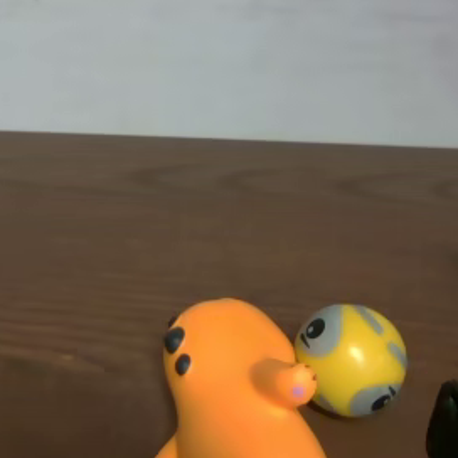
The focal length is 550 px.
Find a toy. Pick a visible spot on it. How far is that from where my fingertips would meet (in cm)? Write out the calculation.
Where the fingertips would meet: at (156, 413), depth ≈ 9.5 cm
Toy: at (351, 346), depth ≈ 28.0 cm
Ahead = object depth - fingertip depth = 28.0 - 9.5 = 18.5 cm
Right of the fingertips ≈ 9.8 cm
Down from the fingertips ≈ 3.1 cm
Distance = sqrt(ahead^2 + right^2 + down^2) = sqrt(18.5^2 + 9.8^2 + 3.1^2) = 21.2 cm
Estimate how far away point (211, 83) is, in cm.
58.1
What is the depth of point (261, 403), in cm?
22.3
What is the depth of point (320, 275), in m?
0.40
